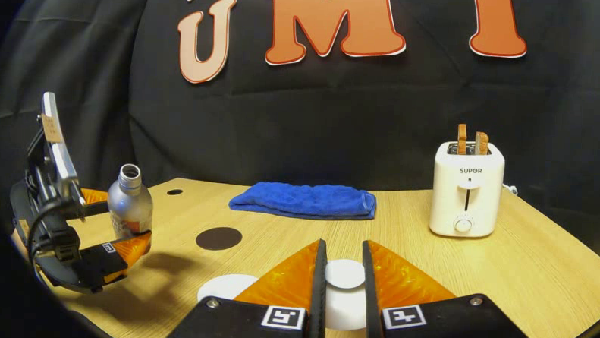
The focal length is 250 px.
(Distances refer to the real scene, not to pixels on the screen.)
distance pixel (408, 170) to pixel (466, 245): 12 inches
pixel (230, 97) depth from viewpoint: 28 inches
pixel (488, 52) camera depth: 13 inches
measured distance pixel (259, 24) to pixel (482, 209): 29 inches
